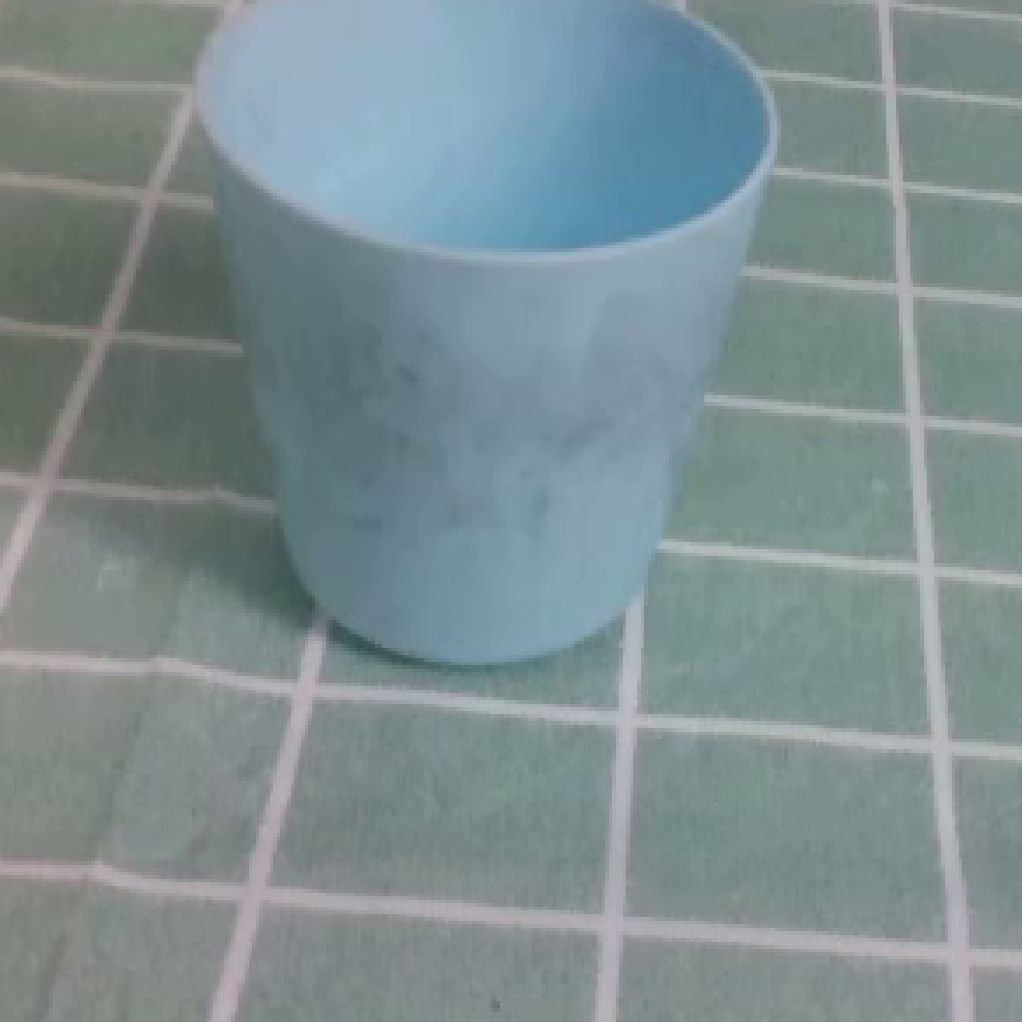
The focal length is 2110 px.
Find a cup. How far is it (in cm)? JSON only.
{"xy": [488, 162], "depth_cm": 34.2}
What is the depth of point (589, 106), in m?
0.34
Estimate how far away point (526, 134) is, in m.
0.34
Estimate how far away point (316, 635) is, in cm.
33.8
